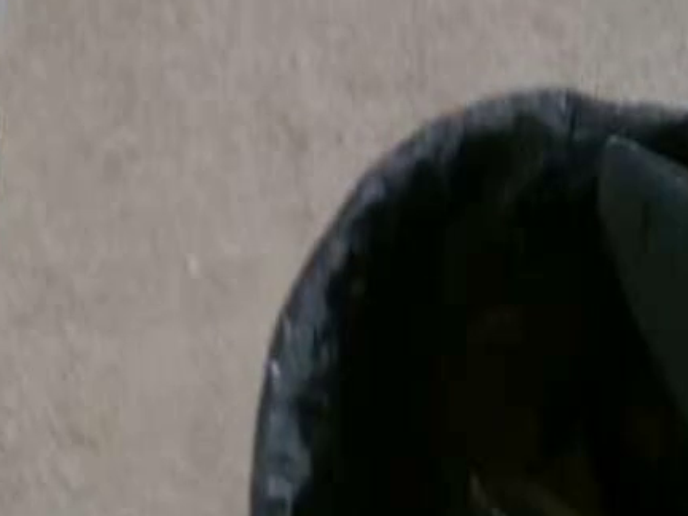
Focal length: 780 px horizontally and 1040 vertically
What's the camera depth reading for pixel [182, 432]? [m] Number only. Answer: 0.524
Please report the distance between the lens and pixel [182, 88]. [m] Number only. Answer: 0.642
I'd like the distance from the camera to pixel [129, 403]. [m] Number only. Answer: 0.526
